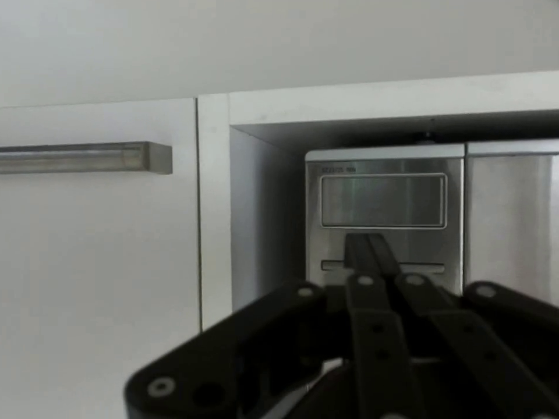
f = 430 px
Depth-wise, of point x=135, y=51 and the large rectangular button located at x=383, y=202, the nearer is the large rectangular button located at x=383, y=202.
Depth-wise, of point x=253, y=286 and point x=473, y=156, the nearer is point x=473, y=156.
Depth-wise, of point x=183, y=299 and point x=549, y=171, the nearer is point x=549, y=171.
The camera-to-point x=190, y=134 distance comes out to 0.252m.
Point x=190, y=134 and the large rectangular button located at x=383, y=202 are 0.119m apart.
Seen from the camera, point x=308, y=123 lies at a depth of 0.236m.
